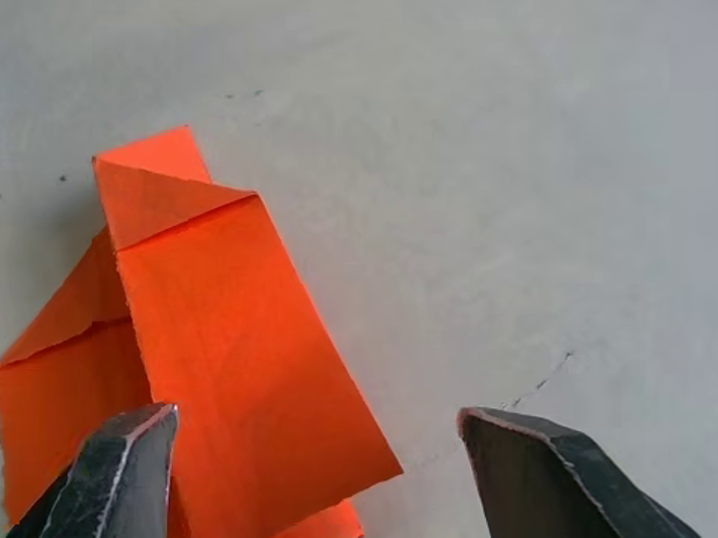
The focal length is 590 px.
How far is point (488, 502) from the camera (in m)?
0.098
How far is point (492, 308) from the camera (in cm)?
14.8
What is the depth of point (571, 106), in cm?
18.2
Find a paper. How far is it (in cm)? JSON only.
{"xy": [185, 309], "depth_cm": 13.2}
